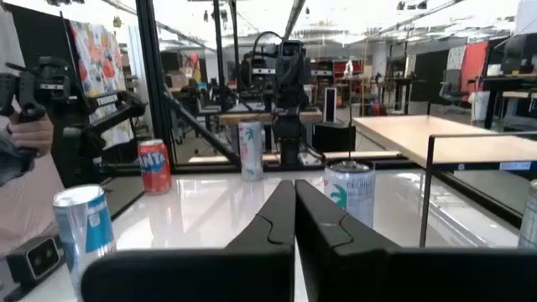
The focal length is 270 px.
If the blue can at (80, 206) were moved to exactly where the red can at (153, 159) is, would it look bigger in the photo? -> no
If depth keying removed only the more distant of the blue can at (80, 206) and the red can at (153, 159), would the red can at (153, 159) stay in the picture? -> no
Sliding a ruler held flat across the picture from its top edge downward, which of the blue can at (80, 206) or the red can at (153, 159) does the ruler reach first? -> the red can
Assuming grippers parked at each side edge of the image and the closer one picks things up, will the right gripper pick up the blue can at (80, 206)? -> no
